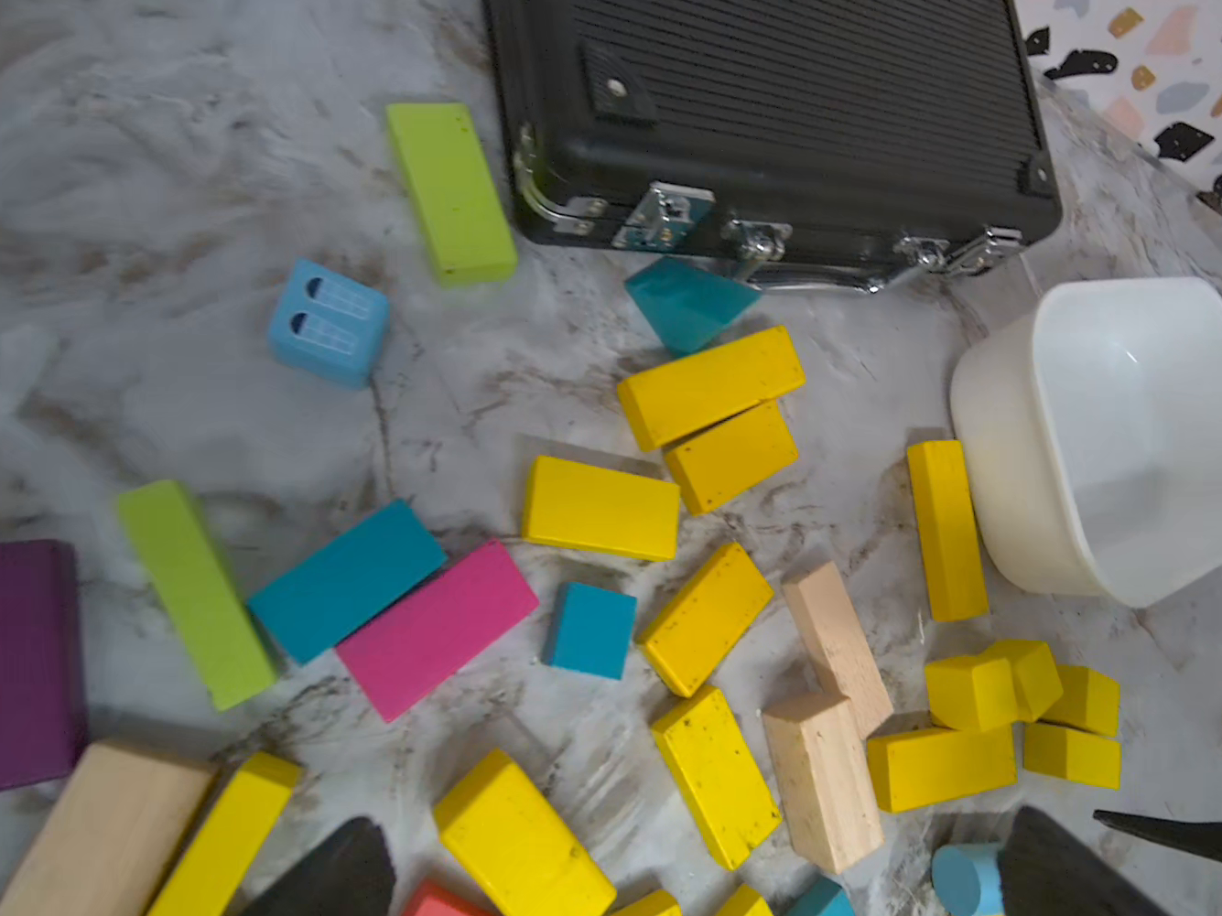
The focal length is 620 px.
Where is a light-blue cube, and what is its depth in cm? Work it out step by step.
Pixel: (327, 322)
Endpoints: (310, 372), (348, 279)
Size in pixels = √((348 − 310)² + (372 − 279)²) = 100 px
True size ≈ 3.1 cm
Depth = focal length × true size ÷ size in pixels = 620 × 3.1 ÷ 100 = 19.2 cm
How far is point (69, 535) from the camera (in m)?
0.178
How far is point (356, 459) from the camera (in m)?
0.215
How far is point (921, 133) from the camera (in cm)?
29.2
